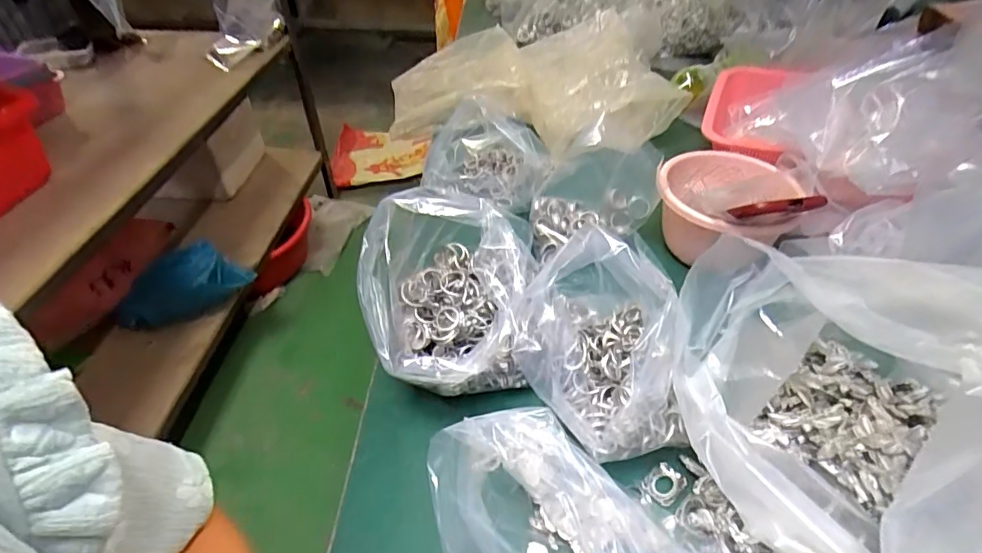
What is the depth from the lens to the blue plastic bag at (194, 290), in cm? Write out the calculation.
Opposite edges: (119, 325), (238, 265)
Physical size across the line of sight ≈ 31.5 cm
Size in the image = √((238 − 119)² + (325 − 265)²) = 133 px
Focal length ≈ 520 px
Depth = focal length × physical size / size in the image = 520 × 31.5 / 133 = 123.2 cm
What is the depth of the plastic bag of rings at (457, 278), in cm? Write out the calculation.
Opposite edges: (443, 190), (443, 396)
Physical size across the line of sight ≈ 16.6 cm
Size in the image = 396 − 190 = 206 px
Depth = focal length × physical size / size in the image = 520 × 16.6 / 206 = 41.9 cm
